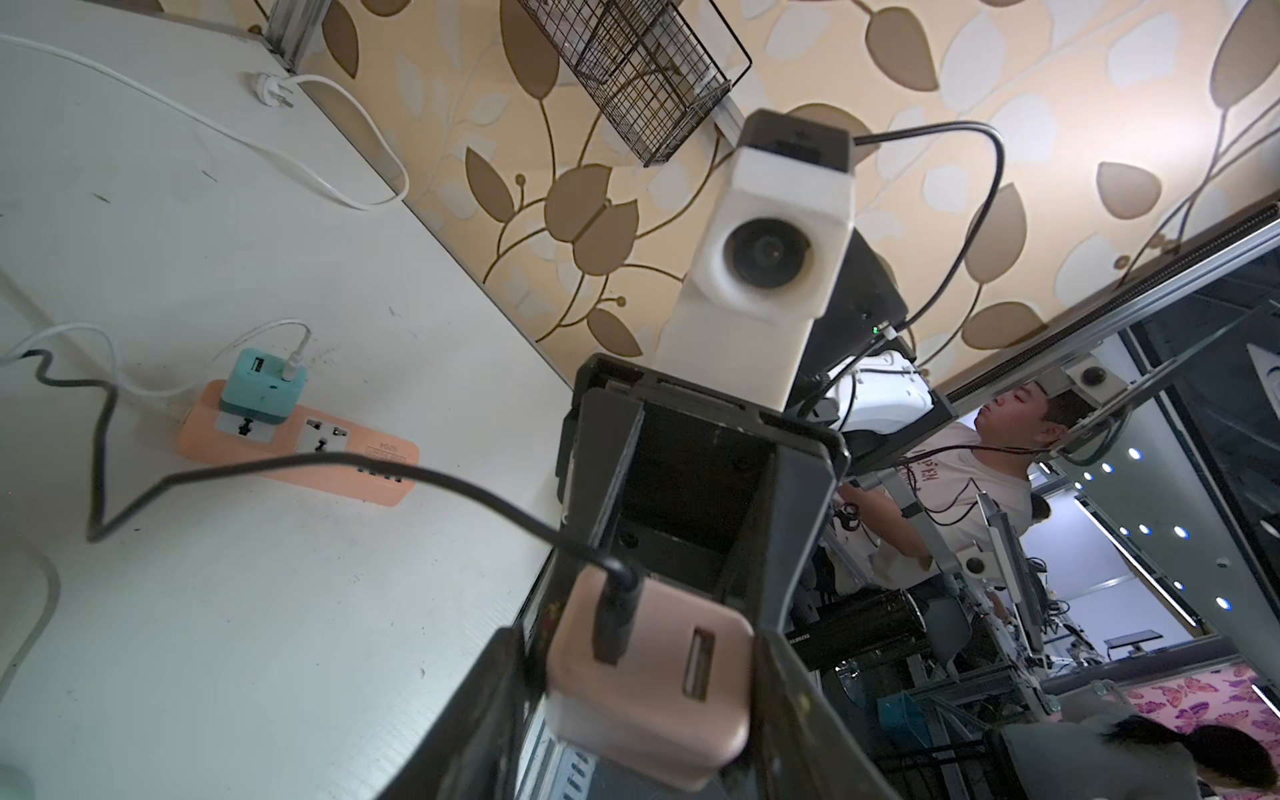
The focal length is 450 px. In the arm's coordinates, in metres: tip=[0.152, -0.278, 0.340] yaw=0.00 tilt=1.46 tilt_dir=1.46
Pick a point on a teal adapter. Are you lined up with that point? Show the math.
Teal adapter: at (264, 387)
Going straight down, the gripper lands: below the picture
Gap right in the picture ≈ -0.130 m
Gap up in the picture ≈ 0.213 m
Picture right, in the arm's axes = (cos(yaw), sin(yaw)) = (cos(0.00), sin(0.00)) = (1.000, 0.000)
Picture up, in the arm's axes = (-sin(yaw), cos(yaw)) = (0.000, 1.000)
Move = gap right * picture right + gap up * picture up = -0.130 * (1.000, 0.000) + 0.213 * (0.000, 1.000) = (-0.130, 0.213) m
Goal = tip + move = (0.152, -0.278) + (-0.130, 0.213) = (0.022, -0.065) m
Distance to move = sqrt((-0.130)^2 + 0.213^2) = 0.250 m
Lined up (within 0.02 m)? 0.250 >= 0.02, so no
